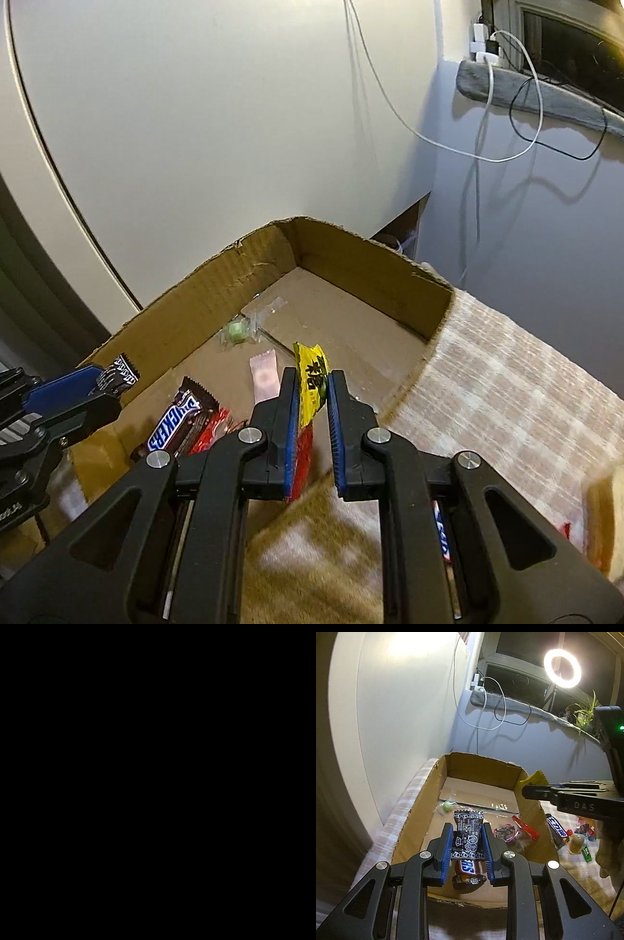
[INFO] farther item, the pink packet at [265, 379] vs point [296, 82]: Point [296, 82].
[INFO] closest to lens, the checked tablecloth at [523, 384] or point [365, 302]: The checked tablecloth at [523, 384].
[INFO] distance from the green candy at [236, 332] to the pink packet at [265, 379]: 50 mm.
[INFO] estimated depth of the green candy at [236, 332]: 238 mm.
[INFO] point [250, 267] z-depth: 255 mm.
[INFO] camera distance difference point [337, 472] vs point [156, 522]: 25 mm.
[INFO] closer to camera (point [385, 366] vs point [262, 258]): Point [385, 366].
